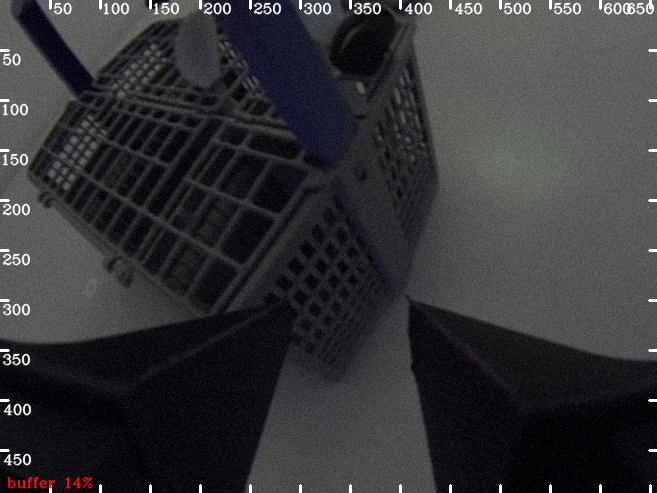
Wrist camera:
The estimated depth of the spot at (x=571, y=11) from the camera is 282 mm.
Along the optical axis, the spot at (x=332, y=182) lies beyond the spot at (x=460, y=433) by 72 mm.
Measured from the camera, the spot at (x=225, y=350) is 74 mm away.
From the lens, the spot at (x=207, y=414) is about 66 mm away.
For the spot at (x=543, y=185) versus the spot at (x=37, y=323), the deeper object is the spot at (x=37, y=323).
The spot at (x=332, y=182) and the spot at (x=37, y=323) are 367 mm apart.
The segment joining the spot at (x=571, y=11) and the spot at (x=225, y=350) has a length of 393 mm.
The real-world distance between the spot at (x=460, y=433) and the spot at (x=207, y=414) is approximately 45 mm.
